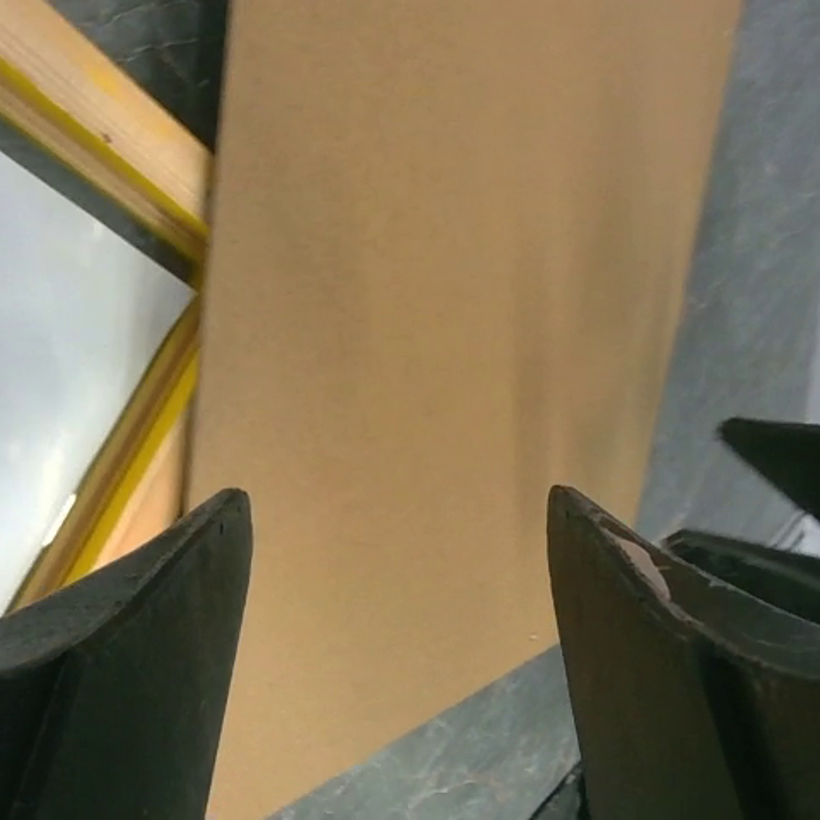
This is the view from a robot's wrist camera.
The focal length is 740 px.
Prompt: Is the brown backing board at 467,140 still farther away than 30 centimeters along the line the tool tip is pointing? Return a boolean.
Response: False

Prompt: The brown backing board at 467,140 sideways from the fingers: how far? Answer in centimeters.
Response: It's 2.3 centimeters to the right.

